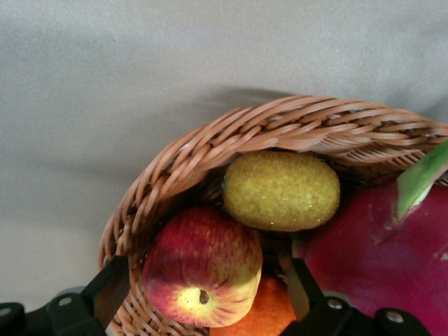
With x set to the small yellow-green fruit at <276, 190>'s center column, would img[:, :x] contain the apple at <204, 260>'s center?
yes

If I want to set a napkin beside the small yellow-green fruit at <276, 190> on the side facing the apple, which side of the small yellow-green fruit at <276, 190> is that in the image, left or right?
left

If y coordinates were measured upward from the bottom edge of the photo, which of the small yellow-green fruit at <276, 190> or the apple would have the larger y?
the small yellow-green fruit

